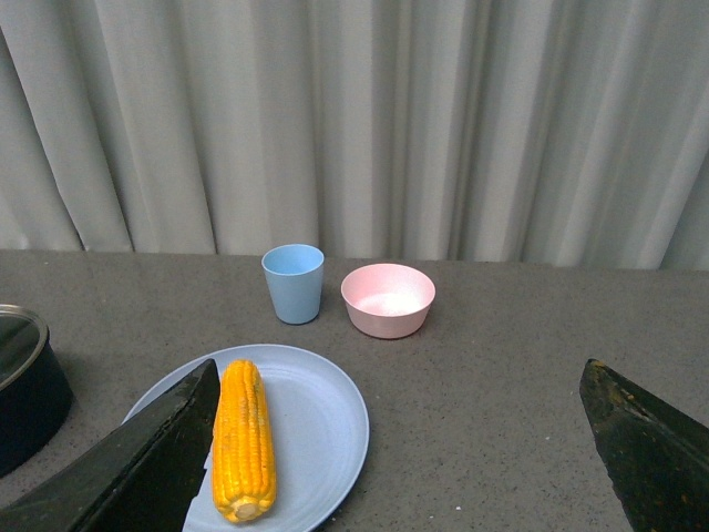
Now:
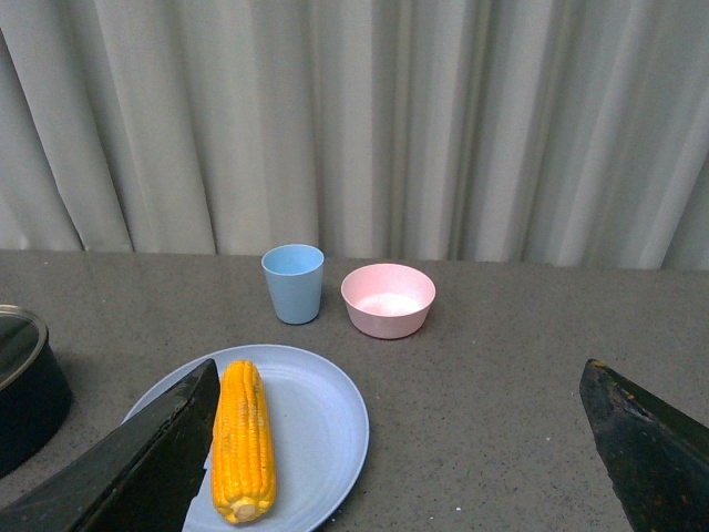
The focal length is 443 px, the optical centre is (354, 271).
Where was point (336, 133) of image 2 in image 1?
[336, 133]
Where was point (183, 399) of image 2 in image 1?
on the gripper
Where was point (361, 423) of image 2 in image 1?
[361, 423]
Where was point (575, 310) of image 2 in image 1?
[574, 310]
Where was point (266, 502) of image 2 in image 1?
[266, 501]
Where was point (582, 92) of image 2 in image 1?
[581, 93]
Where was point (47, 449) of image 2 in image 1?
[47, 448]
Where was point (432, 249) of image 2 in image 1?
[432, 250]
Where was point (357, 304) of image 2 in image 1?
[357, 304]
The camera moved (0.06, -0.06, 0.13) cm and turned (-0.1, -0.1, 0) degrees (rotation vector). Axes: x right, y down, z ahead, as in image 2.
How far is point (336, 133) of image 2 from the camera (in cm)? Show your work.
Same point in image 1: (336, 133)
Lens distortion: small
With the camera's turn undone = (336, 133) rotated by (0.1, 0.1, 0) degrees = (337, 132)
Parallax in x = 337 - 336 = 1 px, too small to triangulate
Depth by eye ~ 64.5 cm
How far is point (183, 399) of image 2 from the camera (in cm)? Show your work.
Same point in image 1: it moves with the camera, so can't triangulate
Depth by eye ~ 8.3 cm
